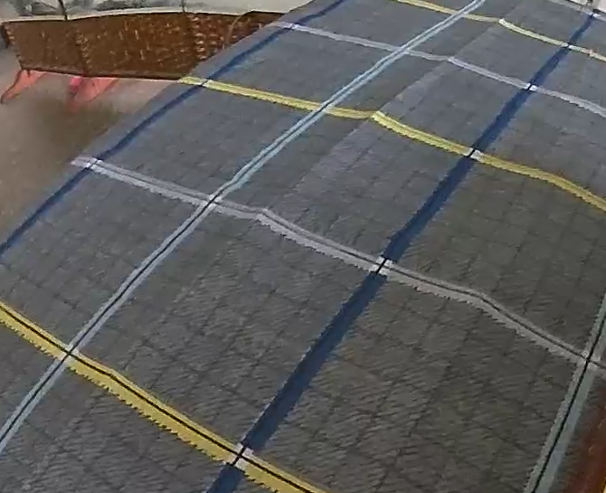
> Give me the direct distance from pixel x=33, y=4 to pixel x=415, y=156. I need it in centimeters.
184.9 cm
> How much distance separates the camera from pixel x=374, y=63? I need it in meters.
0.403 m
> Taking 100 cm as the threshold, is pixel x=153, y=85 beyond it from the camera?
Yes
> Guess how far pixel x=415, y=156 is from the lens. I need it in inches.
12.4 in
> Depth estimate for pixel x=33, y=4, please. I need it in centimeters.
163.5 cm
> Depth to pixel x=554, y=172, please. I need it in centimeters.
30.0 cm
